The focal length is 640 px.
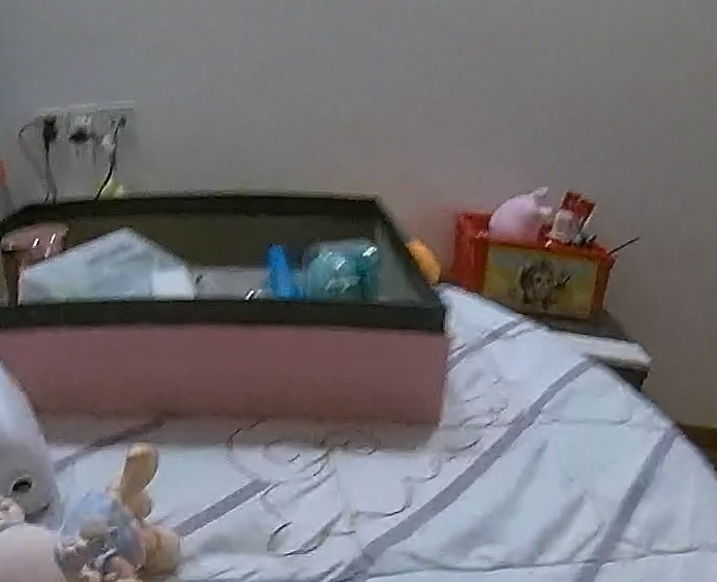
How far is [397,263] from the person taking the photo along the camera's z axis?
0.399 metres

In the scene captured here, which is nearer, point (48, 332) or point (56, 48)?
point (48, 332)

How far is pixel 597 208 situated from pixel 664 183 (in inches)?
8.16

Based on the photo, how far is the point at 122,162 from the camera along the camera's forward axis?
140.7 centimetres

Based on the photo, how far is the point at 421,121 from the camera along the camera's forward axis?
141.5 centimetres

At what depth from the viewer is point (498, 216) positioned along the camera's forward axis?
4.444 feet

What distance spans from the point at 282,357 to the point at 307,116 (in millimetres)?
1201

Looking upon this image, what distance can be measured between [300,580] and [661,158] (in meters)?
1.556

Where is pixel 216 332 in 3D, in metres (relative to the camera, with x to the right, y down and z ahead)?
(-0.061, 0.018, 0.271)

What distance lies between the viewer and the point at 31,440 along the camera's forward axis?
0.664ft

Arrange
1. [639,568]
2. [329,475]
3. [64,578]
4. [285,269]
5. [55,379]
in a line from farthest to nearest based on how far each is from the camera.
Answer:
1. [285,269]
2. [55,379]
3. [329,475]
4. [639,568]
5. [64,578]

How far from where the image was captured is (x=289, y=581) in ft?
0.625

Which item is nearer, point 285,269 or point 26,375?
point 26,375

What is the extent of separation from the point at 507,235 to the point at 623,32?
62.1 cm

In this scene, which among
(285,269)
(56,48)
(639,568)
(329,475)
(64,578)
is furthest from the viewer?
(56,48)

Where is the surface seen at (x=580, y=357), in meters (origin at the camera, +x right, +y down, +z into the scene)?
(0.141, 0.033, 0.386)

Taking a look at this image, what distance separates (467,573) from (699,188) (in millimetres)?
1587

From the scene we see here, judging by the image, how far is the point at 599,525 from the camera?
0.759ft

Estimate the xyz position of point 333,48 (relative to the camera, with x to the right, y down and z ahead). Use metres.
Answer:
(-0.027, -0.544, 1.351)

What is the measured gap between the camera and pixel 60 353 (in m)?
0.265

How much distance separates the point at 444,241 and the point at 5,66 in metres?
1.105

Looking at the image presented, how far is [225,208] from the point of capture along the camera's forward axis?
481 mm
